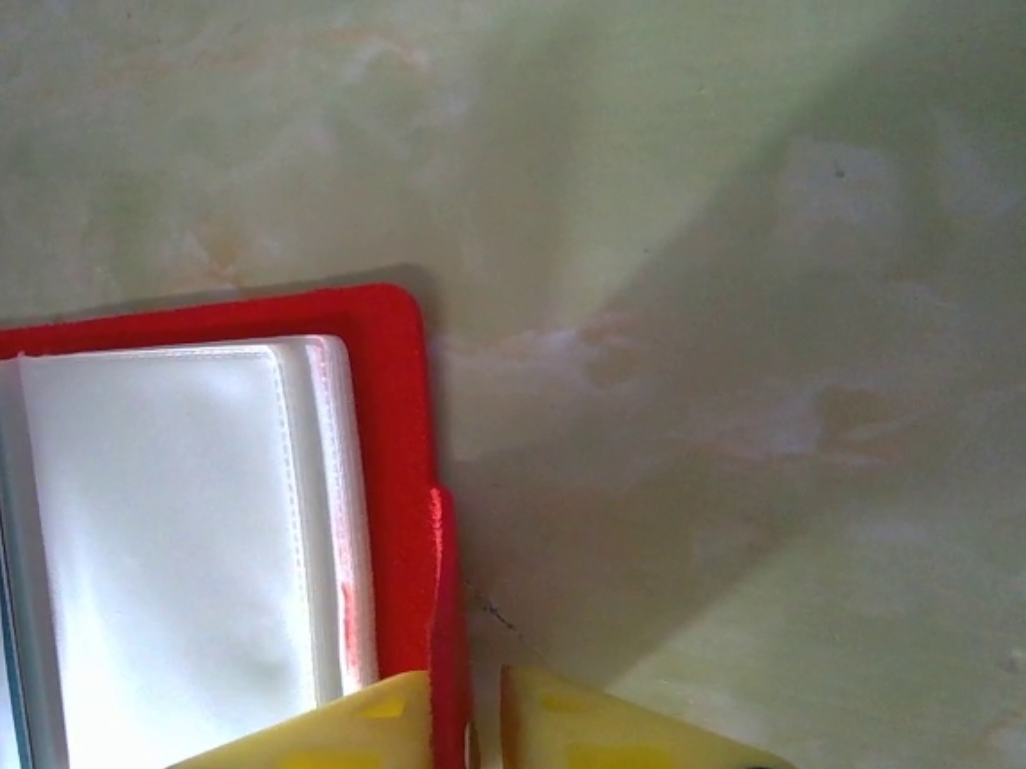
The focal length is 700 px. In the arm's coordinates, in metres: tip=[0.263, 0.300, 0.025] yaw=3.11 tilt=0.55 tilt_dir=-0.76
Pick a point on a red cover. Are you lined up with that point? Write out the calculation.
Red cover: at (420, 625)
Spot straight below the gripper: (486, 688)
Error right in the image ≈ -0.012 m
Error up in the image ≈ 0.007 m
Image right, in the arm's axes = (cos(yaw), sin(yaw)) = (cos(3.11), sin(3.11)) = (-1.000, 0.032)
Image up, in the arm's axes = (-sin(yaw), cos(yaw)) = (-0.032, -1.000)
Move = error right * image right + error up * image up = -0.012 * (-1.000, 0.032) + 0.007 * (-0.032, -1.000) = (0.012, -0.007) m
Goal = tip + move = (0.263, 0.300) + (0.012, -0.007) = (0.275, 0.293) m
Length of the move = sqrt(0.012^2 + (-0.007)^2) = 0.014 m
Lined up (within 0.02 m)? 0.014 < 0.02, so yes
